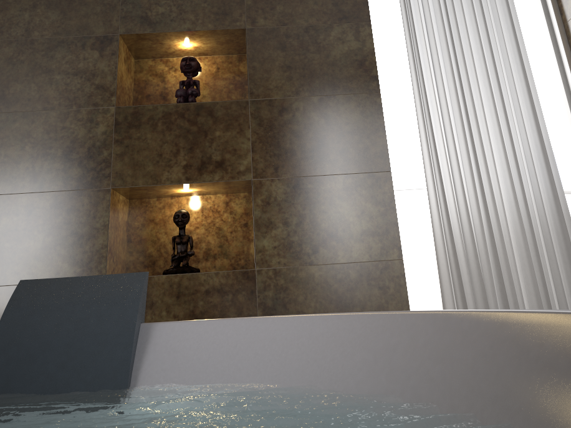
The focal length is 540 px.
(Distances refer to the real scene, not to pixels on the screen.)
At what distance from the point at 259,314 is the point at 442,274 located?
724 millimetres

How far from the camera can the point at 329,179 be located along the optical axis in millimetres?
2293

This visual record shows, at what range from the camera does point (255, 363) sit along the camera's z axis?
3.99ft

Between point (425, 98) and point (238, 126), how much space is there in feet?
2.70

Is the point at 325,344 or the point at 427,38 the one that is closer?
the point at 325,344

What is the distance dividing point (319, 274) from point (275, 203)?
1.08 ft

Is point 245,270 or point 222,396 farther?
point 245,270

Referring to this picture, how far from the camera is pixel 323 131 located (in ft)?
7.62

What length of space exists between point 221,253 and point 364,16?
128 centimetres

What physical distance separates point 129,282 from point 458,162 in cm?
143

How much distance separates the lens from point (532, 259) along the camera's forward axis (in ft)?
7.29

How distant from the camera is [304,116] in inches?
91.7

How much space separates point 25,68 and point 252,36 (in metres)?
1.03

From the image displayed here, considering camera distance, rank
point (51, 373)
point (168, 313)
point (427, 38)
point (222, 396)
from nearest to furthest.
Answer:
1. point (222, 396)
2. point (51, 373)
3. point (168, 313)
4. point (427, 38)

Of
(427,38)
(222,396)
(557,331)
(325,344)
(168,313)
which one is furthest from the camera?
(427,38)

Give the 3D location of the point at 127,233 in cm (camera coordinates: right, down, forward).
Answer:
(-72, 8, 254)

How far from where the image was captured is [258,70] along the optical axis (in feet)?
7.73

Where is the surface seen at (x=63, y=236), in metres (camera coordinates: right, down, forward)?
(-0.89, 0.08, 2.24)

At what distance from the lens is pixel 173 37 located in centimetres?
243

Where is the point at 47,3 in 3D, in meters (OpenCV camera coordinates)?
(-1.12, -0.97, 2.39)

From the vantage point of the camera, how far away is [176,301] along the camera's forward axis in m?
2.22

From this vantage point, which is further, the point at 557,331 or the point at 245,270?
the point at 245,270

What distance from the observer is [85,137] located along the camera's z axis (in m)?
2.30
